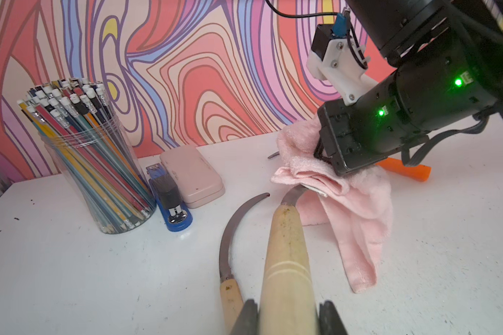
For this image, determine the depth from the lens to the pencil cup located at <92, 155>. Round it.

30 cm

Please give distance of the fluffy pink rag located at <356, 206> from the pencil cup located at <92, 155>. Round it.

32 cm

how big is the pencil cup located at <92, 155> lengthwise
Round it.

14 cm

